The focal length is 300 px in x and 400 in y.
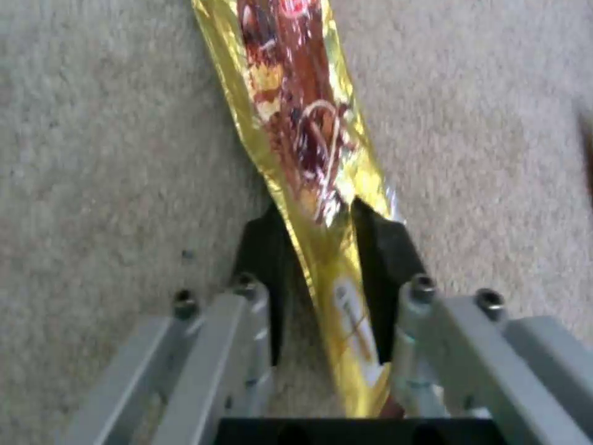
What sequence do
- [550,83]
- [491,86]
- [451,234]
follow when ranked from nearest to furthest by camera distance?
[451,234] < [491,86] < [550,83]

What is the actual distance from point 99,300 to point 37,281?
0.056 feet

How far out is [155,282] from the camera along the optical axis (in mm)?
105

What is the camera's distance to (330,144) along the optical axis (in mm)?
127

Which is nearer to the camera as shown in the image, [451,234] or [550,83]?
[451,234]

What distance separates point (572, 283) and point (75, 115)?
310 millimetres

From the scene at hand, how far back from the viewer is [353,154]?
13.2 cm

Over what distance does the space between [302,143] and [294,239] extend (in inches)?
1.20

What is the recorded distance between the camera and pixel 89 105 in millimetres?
105

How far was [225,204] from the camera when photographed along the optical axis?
11.8cm

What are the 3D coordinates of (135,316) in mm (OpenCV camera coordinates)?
(-54, 23, 101)

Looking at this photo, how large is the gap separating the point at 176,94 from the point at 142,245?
0.046 meters

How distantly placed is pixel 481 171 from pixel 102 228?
0.210 metres

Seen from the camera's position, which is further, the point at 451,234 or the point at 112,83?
the point at 451,234

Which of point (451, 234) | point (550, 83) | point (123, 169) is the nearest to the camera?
point (123, 169)

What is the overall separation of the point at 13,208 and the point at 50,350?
0.114ft

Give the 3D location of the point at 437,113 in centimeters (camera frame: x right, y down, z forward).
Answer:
(8.6, -5.1, 18.4)

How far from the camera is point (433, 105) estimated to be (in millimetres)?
184

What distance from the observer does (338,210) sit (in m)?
0.126

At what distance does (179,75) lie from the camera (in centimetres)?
11.9

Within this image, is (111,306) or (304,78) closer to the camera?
(111,306)

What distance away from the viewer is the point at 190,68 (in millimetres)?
121

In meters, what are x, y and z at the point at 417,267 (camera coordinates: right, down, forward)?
(0.037, 0.010, 0.093)
